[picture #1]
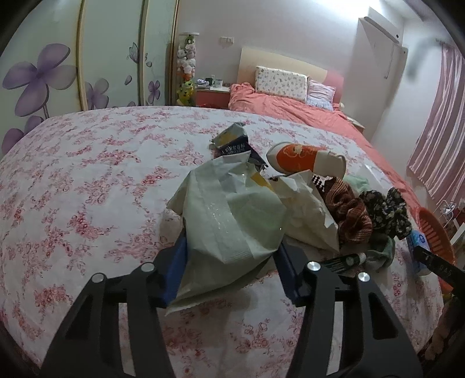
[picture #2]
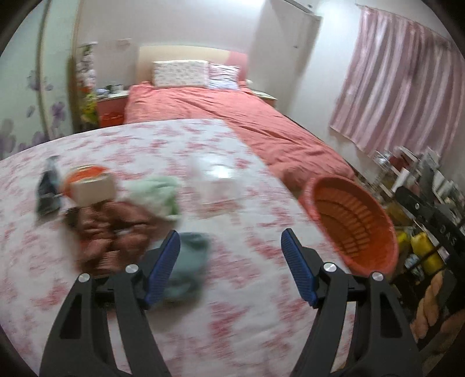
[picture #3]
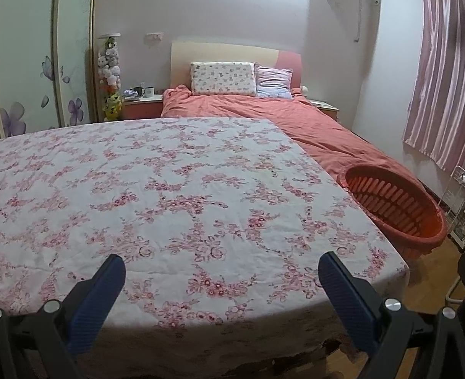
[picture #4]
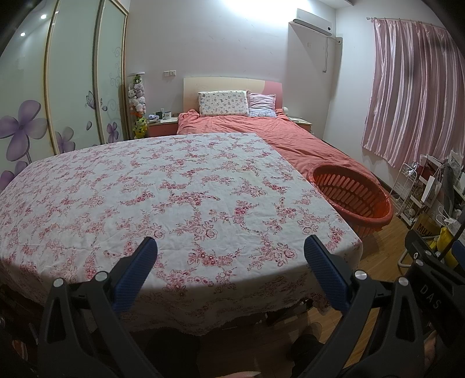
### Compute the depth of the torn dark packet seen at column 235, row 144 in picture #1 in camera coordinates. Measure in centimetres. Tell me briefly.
Its depth is about 24 centimetres.

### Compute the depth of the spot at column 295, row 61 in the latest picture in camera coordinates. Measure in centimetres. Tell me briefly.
I'd estimate 220 centimetres.

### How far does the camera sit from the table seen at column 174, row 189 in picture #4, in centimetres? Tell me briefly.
Roughly 34 centimetres.

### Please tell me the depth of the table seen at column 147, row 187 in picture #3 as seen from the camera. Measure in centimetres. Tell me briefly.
I'd estimate 33 centimetres.

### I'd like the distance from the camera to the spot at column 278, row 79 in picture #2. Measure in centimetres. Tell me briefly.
Somewhere near 250 centimetres.

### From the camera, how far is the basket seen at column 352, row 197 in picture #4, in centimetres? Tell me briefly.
Around 52 centimetres.

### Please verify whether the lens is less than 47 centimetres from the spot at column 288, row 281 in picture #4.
yep

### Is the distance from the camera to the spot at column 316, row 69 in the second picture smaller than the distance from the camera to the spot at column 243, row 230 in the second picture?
nope

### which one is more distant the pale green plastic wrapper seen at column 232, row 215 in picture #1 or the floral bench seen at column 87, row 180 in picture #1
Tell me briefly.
The floral bench, I'd say.

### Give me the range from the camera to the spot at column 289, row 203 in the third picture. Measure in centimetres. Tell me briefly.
Somewhere near 33 centimetres.

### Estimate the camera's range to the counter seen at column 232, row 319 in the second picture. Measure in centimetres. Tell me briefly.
14 centimetres from the camera.

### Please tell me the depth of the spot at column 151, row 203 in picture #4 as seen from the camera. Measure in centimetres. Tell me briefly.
Somewhere near 30 centimetres.

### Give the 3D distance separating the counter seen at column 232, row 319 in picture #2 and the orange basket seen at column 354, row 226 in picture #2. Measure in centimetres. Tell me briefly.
Straight line: 44 centimetres.

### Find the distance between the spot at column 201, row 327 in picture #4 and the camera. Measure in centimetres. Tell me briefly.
I'd say 22 centimetres.

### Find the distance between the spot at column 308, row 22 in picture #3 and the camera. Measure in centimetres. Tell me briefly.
Close to 221 centimetres.

